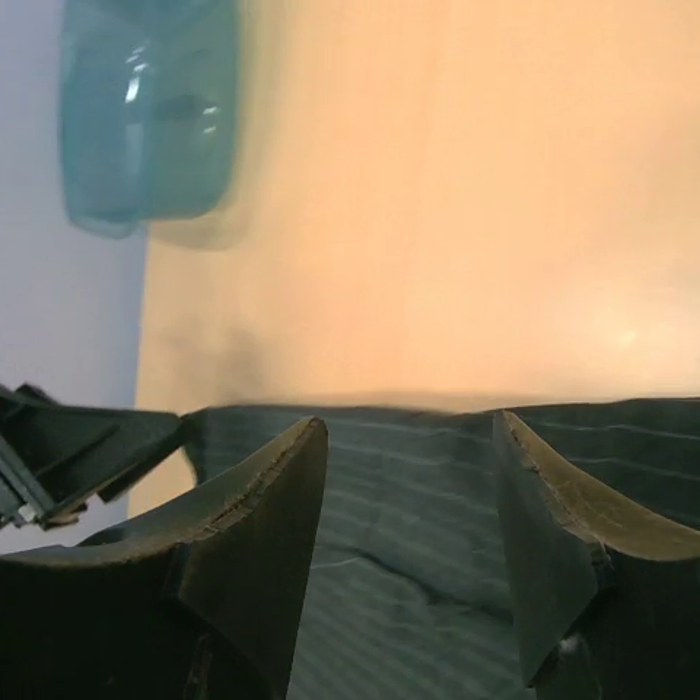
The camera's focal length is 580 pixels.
From the fingertips, how far forward (along the gripper axis) is the cloth at 411,496? Still 0.039 meters.
